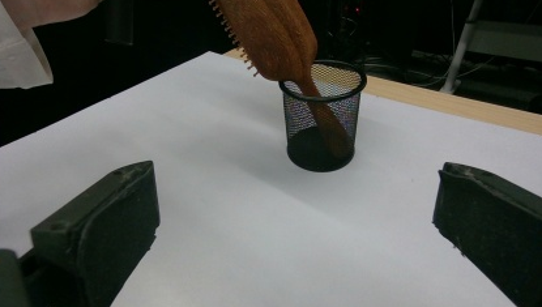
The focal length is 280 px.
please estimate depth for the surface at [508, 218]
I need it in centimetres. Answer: Approx. 6.5 cm.
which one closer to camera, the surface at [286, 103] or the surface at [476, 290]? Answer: The surface at [476, 290].
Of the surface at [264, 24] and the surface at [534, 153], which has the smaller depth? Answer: The surface at [264, 24].
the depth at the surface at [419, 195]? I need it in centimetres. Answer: Approx. 29.0 cm.
